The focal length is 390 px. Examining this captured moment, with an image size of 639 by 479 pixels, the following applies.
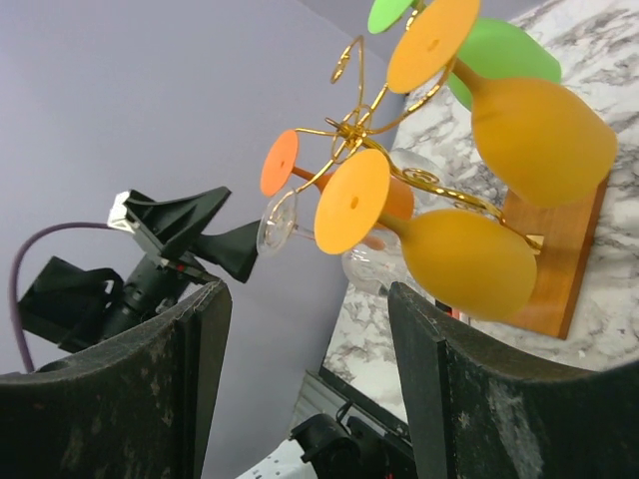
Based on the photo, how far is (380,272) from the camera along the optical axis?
1.271 feet

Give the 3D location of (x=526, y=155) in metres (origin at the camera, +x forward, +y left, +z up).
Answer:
(0.277, -0.146, 0.062)

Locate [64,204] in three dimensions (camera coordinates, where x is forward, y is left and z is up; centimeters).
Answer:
(63.2, 42.2, 6.3)

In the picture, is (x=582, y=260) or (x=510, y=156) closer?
(x=510, y=156)

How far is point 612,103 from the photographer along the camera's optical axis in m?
0.49

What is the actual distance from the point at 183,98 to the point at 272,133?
0.18 metres

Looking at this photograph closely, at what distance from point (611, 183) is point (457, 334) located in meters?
0.49

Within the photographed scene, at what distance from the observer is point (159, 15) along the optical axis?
27.18 inches

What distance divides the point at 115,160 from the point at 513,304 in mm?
649

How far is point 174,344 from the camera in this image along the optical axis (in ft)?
0.31

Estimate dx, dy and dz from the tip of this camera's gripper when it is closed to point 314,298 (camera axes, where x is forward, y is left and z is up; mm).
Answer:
(718, 13, -105)

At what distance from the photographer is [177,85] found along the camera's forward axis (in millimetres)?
710

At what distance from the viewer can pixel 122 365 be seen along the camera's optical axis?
7.4 centimetres

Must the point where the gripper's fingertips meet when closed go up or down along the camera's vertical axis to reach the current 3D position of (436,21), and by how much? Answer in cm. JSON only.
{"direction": "up", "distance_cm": 16.4}

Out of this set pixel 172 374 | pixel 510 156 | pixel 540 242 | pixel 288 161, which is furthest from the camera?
pixel 540 242

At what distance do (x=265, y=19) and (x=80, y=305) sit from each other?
0.67 metres

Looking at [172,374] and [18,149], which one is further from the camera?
[18,149]

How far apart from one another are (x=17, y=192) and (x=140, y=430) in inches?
27.24

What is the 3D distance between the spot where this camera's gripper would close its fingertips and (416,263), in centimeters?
16.4

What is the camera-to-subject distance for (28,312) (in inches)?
14.24

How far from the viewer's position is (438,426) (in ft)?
0.28

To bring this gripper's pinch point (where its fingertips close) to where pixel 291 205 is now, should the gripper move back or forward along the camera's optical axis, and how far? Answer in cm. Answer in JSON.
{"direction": "forward", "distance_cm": 19.5}

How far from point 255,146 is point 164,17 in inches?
10.77

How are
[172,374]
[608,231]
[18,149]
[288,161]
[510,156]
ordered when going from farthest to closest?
[18,149], [608,231], [288,161], [510,156], [172,374]

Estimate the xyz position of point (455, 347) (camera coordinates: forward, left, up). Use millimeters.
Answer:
(83, -28, -22)

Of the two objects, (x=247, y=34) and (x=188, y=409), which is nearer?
(x=188, y=409)

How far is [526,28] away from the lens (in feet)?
2.15
